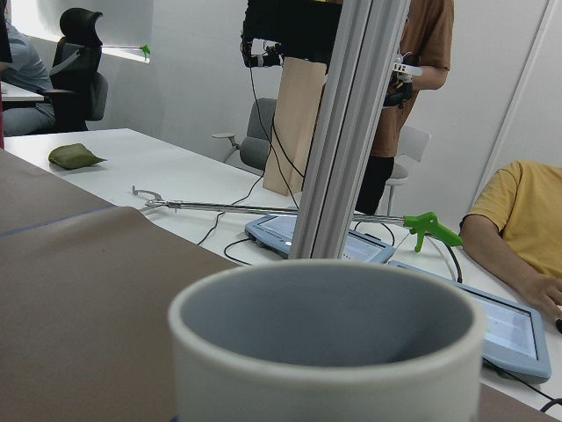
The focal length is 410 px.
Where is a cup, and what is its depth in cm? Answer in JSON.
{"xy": [309, 340], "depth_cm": 15.5}
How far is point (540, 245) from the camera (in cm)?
108.7
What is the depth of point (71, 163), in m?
1.129
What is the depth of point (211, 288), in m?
0.134
